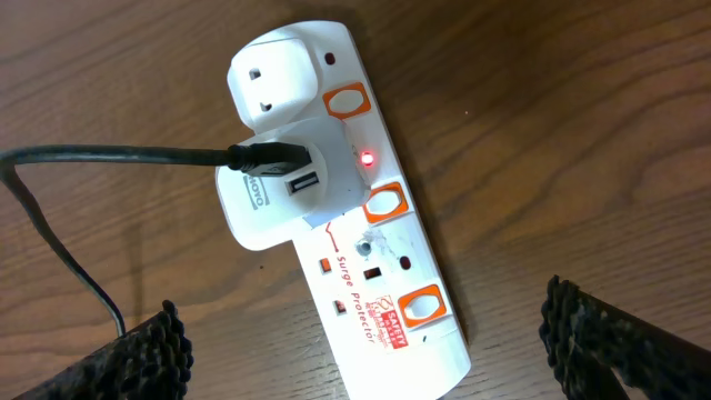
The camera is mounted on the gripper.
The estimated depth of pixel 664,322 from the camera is 17.3 cm.
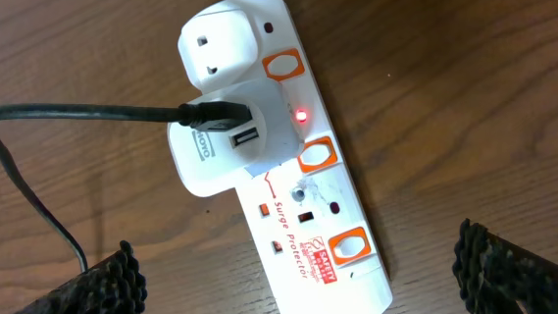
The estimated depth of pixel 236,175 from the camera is 15.6 cm.
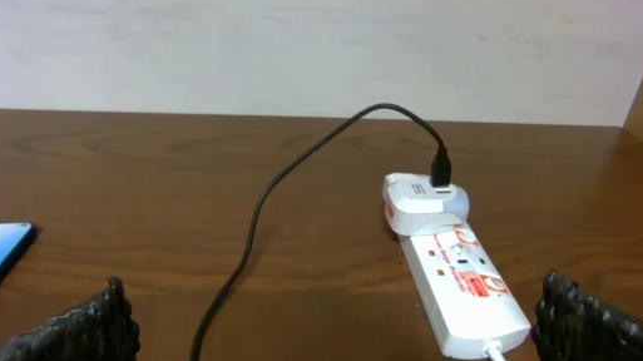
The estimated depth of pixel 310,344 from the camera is 28.6 cm.
